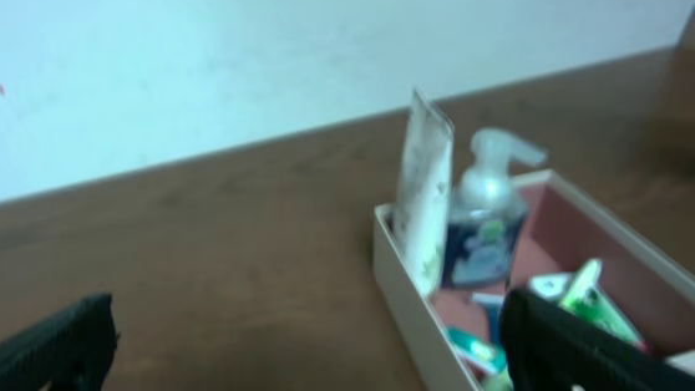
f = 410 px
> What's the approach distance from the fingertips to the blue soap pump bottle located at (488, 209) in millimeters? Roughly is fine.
225
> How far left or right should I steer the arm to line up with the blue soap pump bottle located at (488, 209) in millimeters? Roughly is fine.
right by 163
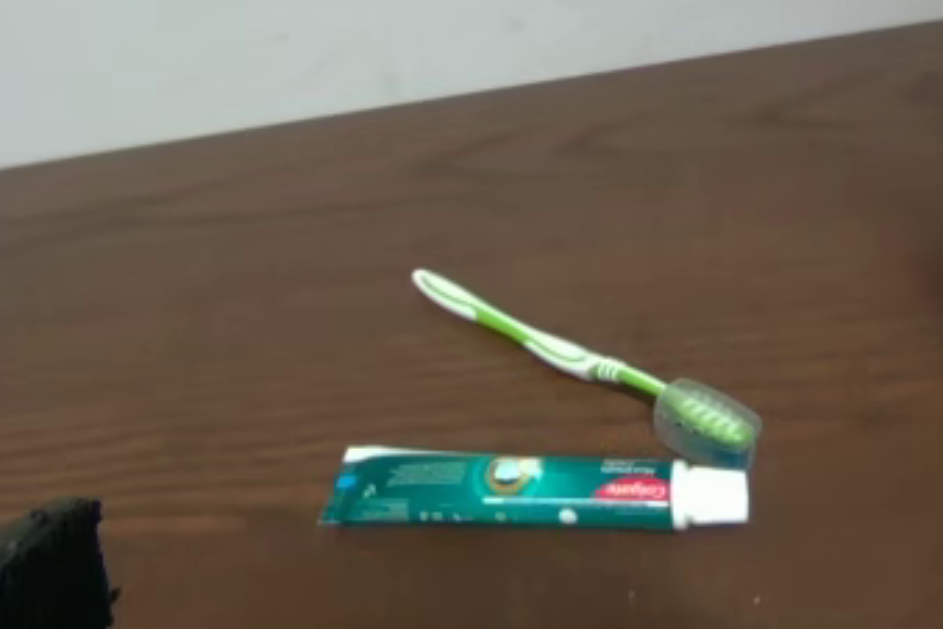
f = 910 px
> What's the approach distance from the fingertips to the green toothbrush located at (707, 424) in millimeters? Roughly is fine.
174
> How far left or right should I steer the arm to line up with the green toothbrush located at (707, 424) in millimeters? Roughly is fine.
right by 64
